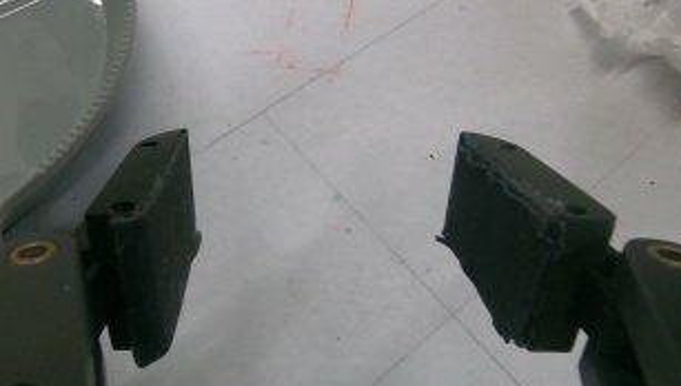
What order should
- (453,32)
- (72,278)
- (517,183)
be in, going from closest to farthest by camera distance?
(72,278) < (517,183) < (453,32)

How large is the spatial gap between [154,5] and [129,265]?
6.04 inches

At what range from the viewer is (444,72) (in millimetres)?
186

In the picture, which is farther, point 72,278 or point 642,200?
point 642,200

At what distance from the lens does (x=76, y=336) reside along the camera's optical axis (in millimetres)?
57

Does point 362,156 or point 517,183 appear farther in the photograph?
point 362,156

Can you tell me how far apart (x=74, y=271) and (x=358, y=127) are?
118 millimetres

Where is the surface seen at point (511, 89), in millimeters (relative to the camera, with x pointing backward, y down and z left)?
(-184, -38, -62)

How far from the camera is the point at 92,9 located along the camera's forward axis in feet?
0.62

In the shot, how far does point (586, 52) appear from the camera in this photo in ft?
0.64

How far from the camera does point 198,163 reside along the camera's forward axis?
16.0 cm

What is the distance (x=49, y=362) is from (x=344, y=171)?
0.12m

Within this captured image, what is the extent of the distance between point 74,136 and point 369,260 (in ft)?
0.30

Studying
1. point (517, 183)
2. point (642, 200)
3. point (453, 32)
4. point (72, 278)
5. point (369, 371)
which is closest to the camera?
point (72, 278)

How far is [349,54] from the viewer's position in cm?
18.8

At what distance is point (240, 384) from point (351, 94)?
0.350 ft

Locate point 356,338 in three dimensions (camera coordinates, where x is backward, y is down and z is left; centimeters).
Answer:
(-13.7, 4.1, -0.4)

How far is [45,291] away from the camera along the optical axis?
0.209 feet

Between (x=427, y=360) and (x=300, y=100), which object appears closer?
(x=427, y=360)

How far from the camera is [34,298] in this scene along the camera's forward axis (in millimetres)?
62

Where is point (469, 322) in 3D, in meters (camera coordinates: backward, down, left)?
(-0.142, 0.038, -0.037)

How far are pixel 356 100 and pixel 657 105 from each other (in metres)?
0.11

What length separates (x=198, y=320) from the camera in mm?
135
